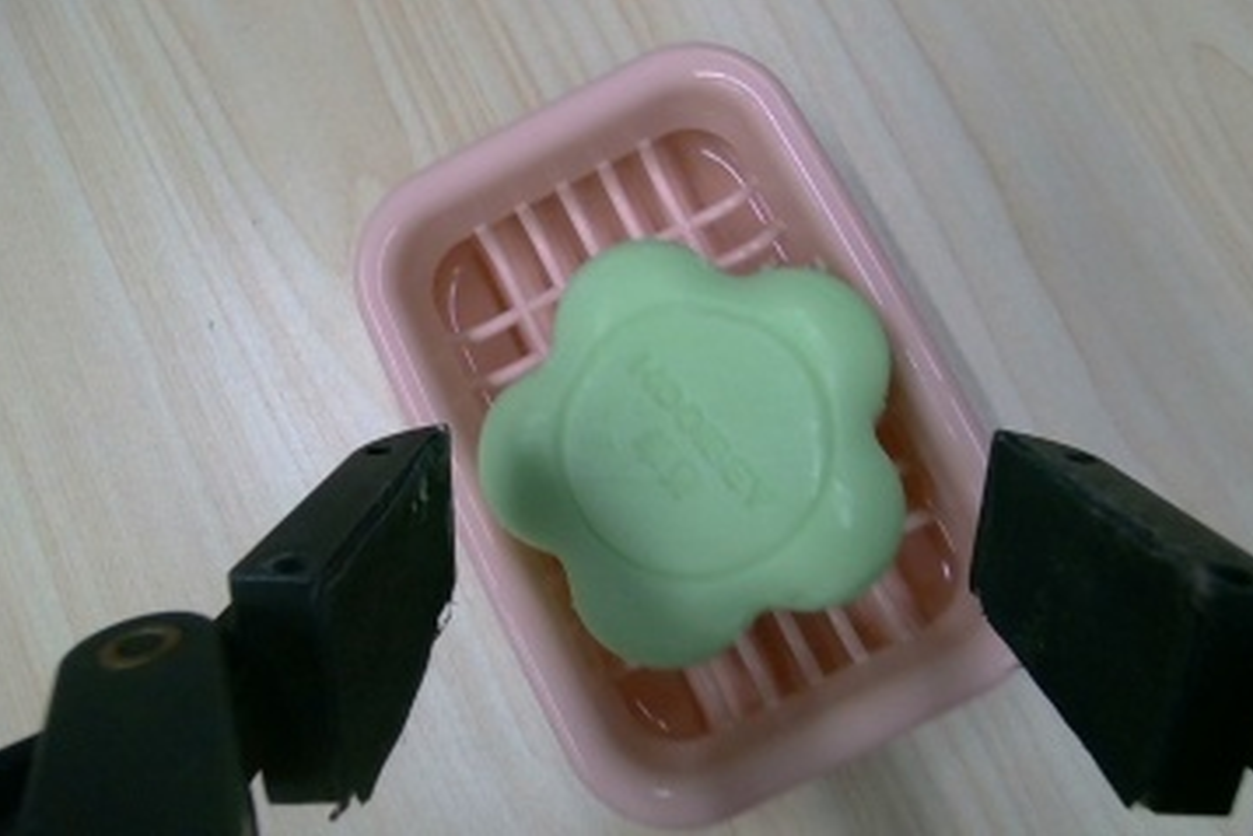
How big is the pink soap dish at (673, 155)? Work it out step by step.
Physical span ≈ 12.2 cm
Opposite edges: (535, 112), (856, 754)
Span in the image = √((856 − 535)² + (754 − 112)²) = 718 px
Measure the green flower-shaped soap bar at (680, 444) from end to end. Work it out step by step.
Physical span ≈ 6.1 cm
Opposite edges: (502, 516), (885, 363)
Span in the image = √((885 − 502)² + (516 − 363)²) = 412 px
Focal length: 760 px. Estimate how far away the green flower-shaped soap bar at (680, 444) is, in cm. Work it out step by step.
Depth = focal length × physical span ÷ span in the image = 760 × 6.1 ÷ 412 = 11.3 cm
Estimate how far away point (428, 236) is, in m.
0.139
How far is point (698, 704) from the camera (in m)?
0.136
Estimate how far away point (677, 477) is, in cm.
10.9
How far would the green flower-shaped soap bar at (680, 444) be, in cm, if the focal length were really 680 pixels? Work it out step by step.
Depth = focal length × physical span ÷ span in the image = 680 × 6.1 ÷ 412 = 10.1 cm
